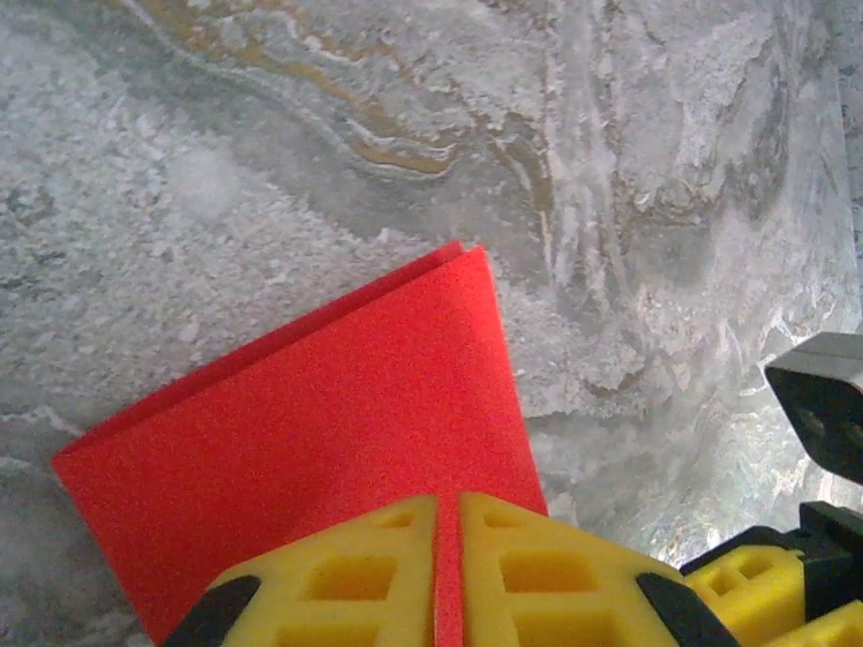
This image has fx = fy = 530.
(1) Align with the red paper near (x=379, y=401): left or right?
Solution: Left!
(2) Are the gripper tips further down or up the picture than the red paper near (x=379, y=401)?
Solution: In the picture, the gripper tips appear further down.
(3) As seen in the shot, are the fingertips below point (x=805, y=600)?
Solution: No.
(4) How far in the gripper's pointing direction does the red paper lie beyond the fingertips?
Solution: 30 mm or so.
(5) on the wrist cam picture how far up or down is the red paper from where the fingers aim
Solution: Just 6 mm up.
